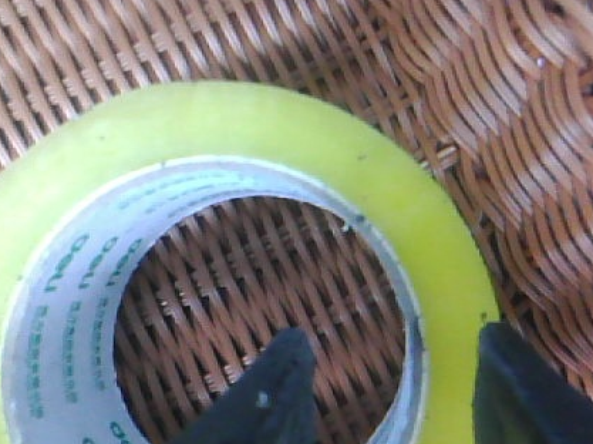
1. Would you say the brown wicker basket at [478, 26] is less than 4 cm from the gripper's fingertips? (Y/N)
N
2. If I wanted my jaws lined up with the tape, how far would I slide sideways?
6.8 cm to the left
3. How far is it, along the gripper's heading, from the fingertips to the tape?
around 1.7 cm
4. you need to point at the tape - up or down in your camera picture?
down
